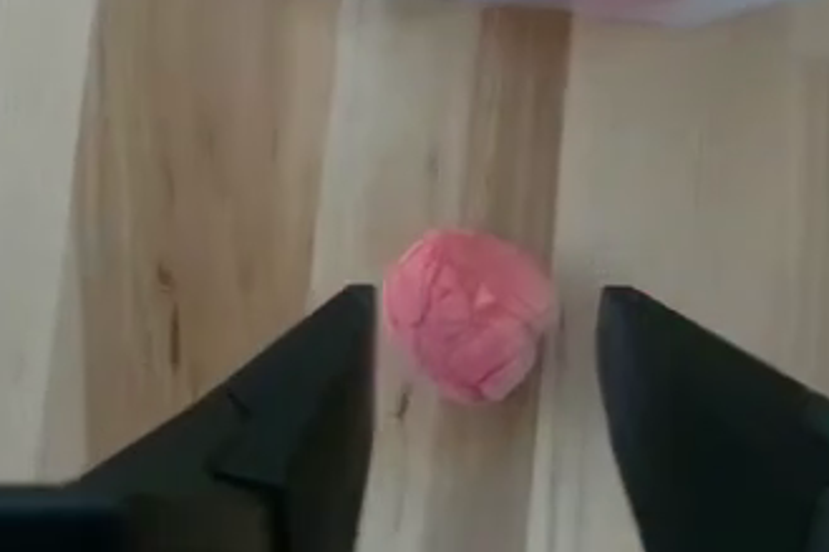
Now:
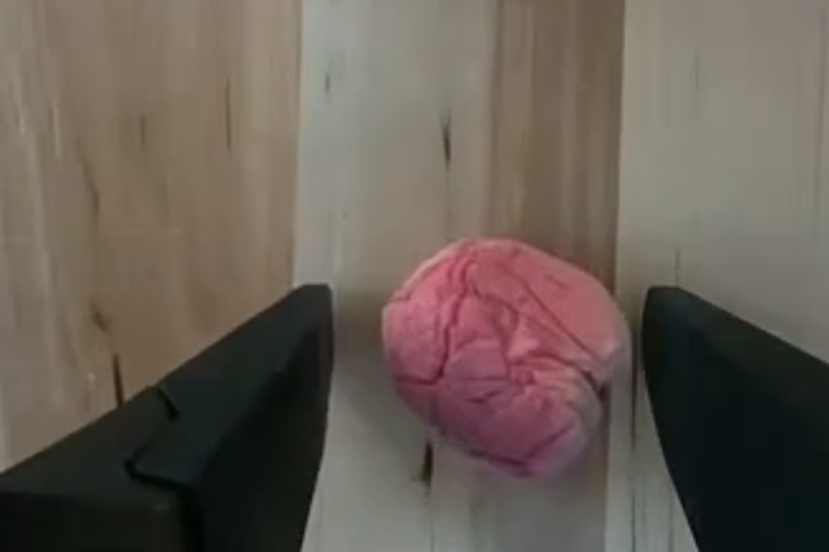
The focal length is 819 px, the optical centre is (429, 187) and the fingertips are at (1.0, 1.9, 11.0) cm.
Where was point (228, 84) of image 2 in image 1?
[276, 112]
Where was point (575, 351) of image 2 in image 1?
[519, 307]
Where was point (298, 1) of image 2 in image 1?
[332, 54]
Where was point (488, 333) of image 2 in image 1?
[458, 291]
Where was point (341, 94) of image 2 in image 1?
[359, 124]
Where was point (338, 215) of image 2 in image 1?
[351, 210]
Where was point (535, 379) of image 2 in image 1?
[490, 324]
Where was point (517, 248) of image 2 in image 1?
[481, 236]
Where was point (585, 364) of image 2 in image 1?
[526, 316]
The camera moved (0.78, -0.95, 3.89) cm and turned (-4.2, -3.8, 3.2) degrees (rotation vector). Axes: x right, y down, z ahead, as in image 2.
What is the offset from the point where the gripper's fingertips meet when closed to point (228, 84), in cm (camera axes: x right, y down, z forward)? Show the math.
In image 1: (276, 112)
Lens distortion: small
Without the rotation = (276, 112) rotated by (4.2, 3.8, -3.2) degrees = (325, 59)
Parallax in x = 325 - 228 = 97 px
Pixels from centre = 325 - 429 = -104 px
Depth = (focal length × move right - pixels from centre × move ahead) / parallax = (819 × 0.78 - (-104) × 3.89) / 97 = (638.82 - (-404.56)) / 97 = 1043.38 / 97 = 10.8 cm
Right of the camera = (x - centre x) × depth / focal length = (228 - 429) × 10.8 / 819 = -2.7 cm
Down from the camera = (y - centre y) × depth / focal length = (84 - 187) × 10.8 / 819 = -1.4 cm
Offset = (right, down, depth) - fingertips = (-2.7, -1.4, 10.8) - (1.0, 1.9, 11.0) = (-3.7, -3.3, -0.2) cm
Between the fingers? no
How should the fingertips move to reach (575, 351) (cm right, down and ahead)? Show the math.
In image 1: (519, 307)
Lens distortion: small
Without the rotation = (519, 307) rotated by (4.2, 3.8, -3.2) degrees = (578, 240)
Parallax in y = 240 - 351 = -111 px
Pixels from centre = 240 - 187 = 53 px
Depth = (focal length × move down - pixels from centre × move ahead) / parallax = (819 × (-0.95) - 53 × 3.89) / (-111) = (-778.05 - 206.17) / (-111) = -984.22 / (-111) = 8.9 cm
Right of the camera = (x - centre x) × depth / focal length = (575 - 429) × 8.9 / 819 = 1.6 cm
Down from the camera = (y - centre y) × depth / focal length = (351 - 187) × 8.9 / 819 = 1.8 cm
Offset = (right, down, depth) - fingertips = (1.6, 1.8, 8.9) - (1.0, 1.9, 11.0) = (0.6, -0.1, -2.1) cm
Between the fingers? yes
